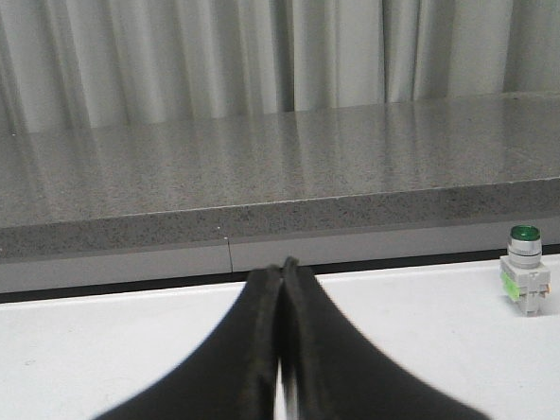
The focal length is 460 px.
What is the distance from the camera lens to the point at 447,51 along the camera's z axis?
1.119 meters

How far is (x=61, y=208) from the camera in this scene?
22.11 inches

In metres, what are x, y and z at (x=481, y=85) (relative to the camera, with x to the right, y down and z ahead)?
(0.492, -0.303, 1.126)

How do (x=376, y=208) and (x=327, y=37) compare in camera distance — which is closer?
(x=376, y=208)

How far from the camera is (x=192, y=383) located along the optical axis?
7.0cm

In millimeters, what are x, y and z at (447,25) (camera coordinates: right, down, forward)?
(398, -439, 1092)

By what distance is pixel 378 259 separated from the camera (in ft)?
1.834

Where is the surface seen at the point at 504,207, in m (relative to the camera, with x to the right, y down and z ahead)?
(0.249, -0.003, 0.519)

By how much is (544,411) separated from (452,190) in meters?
0.237

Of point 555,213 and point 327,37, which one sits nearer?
point 555,213

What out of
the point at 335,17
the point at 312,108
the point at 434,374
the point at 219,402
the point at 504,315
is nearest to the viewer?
the point at 219,402

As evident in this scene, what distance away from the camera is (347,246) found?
0.548 m

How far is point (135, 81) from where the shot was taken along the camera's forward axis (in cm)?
110.5

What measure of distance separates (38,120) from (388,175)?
918mm

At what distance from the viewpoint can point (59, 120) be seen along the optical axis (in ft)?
3.749

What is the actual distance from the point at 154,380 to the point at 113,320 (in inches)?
5.19

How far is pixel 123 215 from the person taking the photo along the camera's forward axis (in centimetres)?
52.1

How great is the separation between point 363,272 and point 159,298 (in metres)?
0.238

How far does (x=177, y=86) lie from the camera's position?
1.116 meters

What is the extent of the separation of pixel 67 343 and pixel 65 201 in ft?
0.644

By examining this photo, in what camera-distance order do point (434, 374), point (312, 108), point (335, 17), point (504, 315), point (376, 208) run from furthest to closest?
point (312, 108), point (335, 17), point (376, 208), point (504, 315), point (434, 374)

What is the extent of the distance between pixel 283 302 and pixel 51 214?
512 mm

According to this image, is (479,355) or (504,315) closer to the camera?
(479,355)
